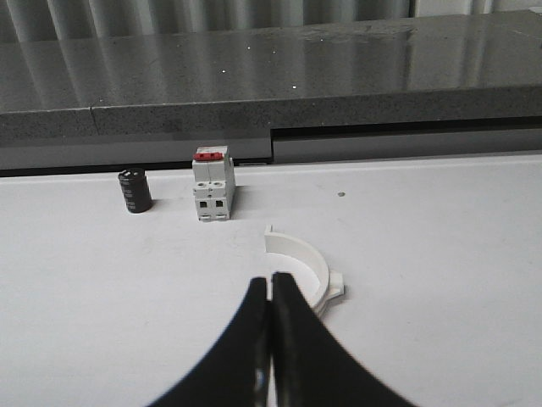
- How far must the fingertips go to be at the black cylinder? Tell me briefly.
- Approximately 0.387 m.
